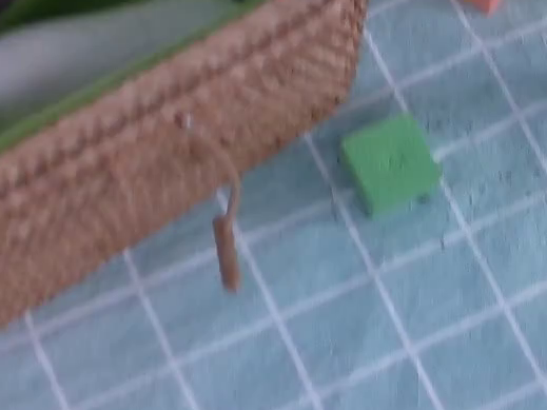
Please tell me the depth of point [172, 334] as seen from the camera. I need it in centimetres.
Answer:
43.5
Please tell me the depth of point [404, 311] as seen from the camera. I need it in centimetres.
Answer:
43.1
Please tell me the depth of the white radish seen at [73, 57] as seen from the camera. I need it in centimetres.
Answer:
39.1
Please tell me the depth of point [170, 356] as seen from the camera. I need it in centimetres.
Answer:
43.2
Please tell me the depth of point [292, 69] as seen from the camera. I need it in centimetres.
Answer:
36.5
